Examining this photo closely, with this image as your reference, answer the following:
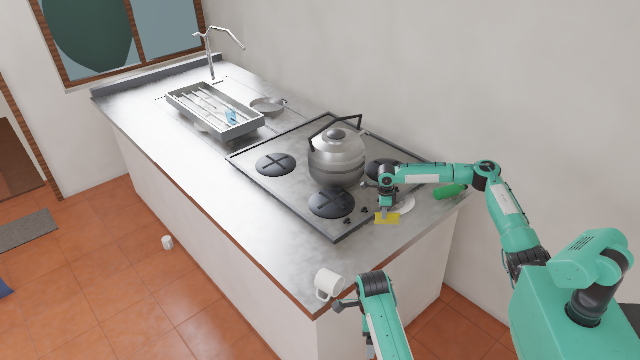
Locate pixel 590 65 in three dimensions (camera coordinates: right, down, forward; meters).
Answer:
(1.092, -0.462, 1.688)

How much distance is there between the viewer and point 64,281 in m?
3.047

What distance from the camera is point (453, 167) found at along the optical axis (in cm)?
159.6

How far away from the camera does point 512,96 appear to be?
199.2cm

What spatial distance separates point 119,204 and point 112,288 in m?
0.995

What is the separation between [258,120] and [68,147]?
2020 millimetres

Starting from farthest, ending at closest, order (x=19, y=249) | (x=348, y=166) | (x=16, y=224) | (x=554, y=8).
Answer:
(x=16, y=224), (x=19, y=249), (x=348, y=166), (x=554, y=8)

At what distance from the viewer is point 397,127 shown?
265.9 centimetres

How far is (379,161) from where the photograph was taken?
94.48 inches

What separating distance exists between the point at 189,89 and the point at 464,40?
2.071 meters

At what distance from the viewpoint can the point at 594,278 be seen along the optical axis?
0.907 m

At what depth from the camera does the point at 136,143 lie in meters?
2.741

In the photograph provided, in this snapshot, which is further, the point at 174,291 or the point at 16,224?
the point at 16,224

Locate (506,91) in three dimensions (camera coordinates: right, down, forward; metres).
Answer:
(0.894, -0.424, 2.005)

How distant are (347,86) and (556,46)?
1.369 meters

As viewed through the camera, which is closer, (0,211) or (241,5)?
(241,5)

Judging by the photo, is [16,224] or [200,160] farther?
[16,224]

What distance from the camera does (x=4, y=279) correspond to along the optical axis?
307.8 cm

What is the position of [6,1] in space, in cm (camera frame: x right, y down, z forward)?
(-222.2, -126.5, 296.3)

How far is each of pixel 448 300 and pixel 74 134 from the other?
3.353m

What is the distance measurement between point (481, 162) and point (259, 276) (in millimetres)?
1240

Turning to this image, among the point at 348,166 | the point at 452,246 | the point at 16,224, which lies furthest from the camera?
the point at 16,224

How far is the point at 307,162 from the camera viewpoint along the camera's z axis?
2447 mm
